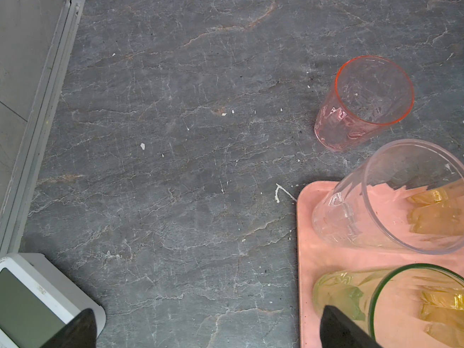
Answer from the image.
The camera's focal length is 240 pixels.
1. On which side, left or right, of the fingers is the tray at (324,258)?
Right.
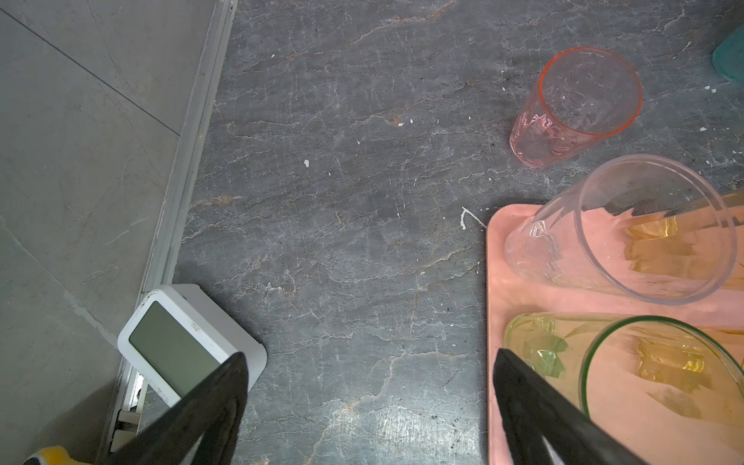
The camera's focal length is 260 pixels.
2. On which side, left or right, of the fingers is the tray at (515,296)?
Right.
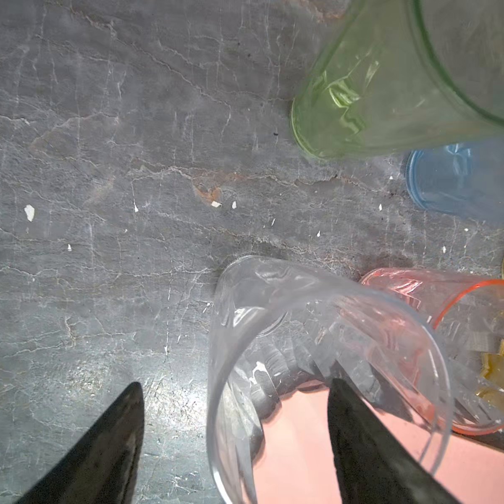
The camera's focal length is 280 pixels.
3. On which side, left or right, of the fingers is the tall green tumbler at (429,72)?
Right.
